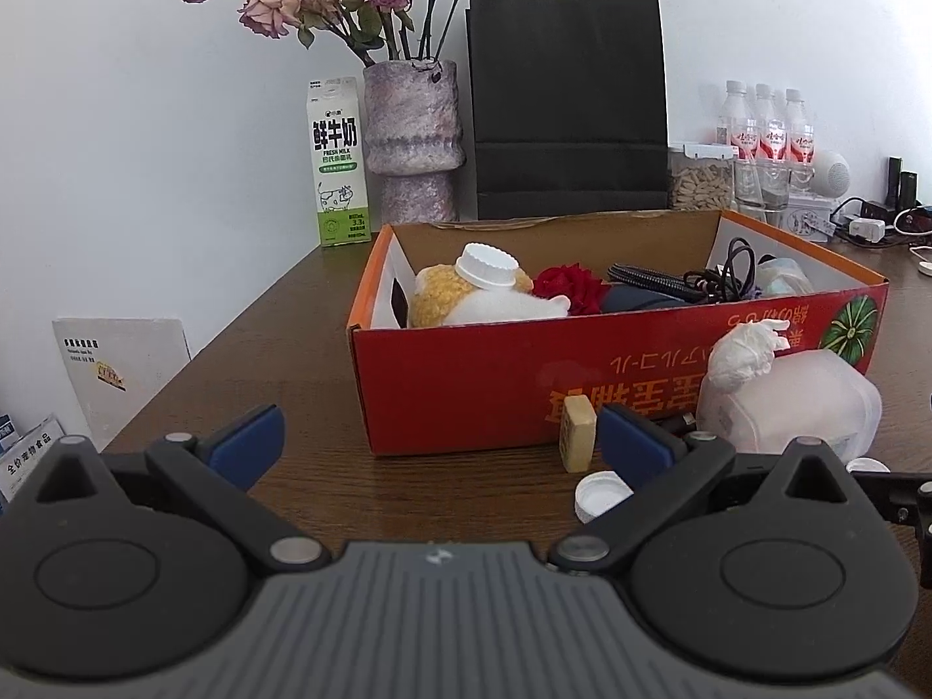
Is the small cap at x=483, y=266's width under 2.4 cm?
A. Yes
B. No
B
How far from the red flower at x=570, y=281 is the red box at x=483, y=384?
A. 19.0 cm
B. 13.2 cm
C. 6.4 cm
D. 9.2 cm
B
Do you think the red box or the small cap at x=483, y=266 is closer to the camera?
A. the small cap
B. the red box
B
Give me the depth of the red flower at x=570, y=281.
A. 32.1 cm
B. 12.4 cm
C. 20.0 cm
A
